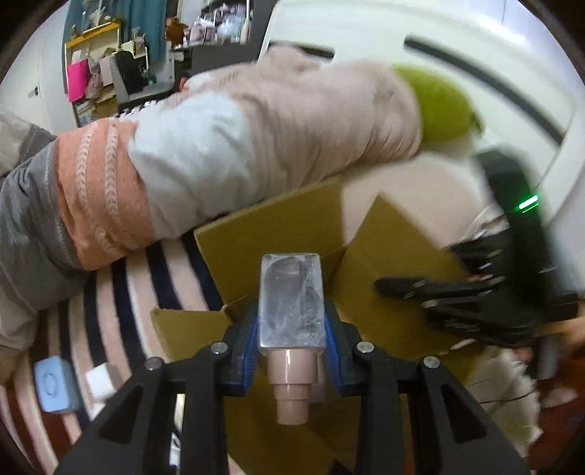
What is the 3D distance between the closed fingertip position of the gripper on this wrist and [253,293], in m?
0.062

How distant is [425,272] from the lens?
15.8 centimetres

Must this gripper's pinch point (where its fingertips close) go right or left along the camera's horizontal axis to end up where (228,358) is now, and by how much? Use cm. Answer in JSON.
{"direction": "left", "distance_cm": 2.4}

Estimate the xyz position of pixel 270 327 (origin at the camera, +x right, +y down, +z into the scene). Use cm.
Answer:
(-0.9, 3.5, 9.4)

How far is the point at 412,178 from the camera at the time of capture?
0.359 meters

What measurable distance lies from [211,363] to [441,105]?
1.897 ft

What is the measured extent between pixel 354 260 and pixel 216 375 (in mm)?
184

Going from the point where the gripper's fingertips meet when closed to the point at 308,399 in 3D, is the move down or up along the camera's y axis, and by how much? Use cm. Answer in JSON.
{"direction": "down", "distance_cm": 3.4}

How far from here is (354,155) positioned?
1.109 feet

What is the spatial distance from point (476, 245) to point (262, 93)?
11.94 inches

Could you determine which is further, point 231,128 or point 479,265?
point 231,128

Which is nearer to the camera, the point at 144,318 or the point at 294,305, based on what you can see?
the point at 294,305

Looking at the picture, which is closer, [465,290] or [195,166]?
[465,290]

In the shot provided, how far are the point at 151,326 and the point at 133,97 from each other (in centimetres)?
177.4

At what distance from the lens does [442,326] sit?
0.110m

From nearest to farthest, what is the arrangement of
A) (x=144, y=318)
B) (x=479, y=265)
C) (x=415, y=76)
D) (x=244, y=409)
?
(x=244, y=409) → (x=479, y=265) → (x=144, y=318) → (x=415, y=76)

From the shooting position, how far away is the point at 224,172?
9.56 inches

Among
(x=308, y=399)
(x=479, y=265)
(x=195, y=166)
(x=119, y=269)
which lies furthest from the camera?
(x=119, y=269)

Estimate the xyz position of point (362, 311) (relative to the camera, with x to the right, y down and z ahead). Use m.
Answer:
(0.080, 0.073, 0.240)

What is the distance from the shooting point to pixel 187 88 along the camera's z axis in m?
0.851

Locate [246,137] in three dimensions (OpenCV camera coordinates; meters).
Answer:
(-0.054, -0.130, 0.242)

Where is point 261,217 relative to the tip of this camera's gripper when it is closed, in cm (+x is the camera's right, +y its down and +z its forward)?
(-2.2, -5.6, 2.8)

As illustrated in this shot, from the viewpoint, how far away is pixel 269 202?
16.0 cm

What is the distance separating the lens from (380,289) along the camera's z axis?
187 mm

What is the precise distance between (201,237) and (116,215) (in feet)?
0.553

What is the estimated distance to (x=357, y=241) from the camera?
0.210m

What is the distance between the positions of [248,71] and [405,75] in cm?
37.7
